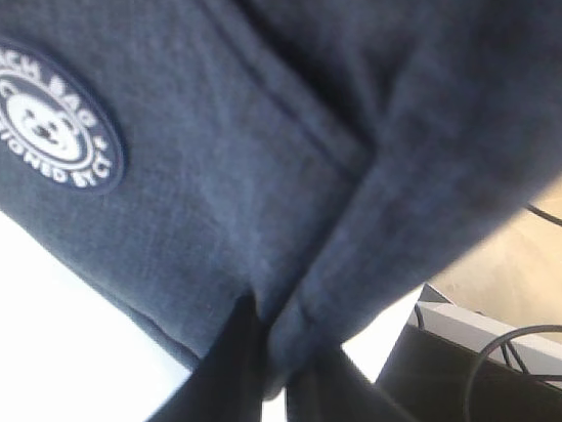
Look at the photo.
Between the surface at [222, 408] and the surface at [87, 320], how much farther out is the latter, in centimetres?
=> 7.7 cm
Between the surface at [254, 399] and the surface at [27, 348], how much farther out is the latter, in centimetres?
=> 4.7 cm
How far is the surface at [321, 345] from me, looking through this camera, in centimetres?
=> 9.4 cm
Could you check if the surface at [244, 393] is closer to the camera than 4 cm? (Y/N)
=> N
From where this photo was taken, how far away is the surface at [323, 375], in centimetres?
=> 8.4 cm
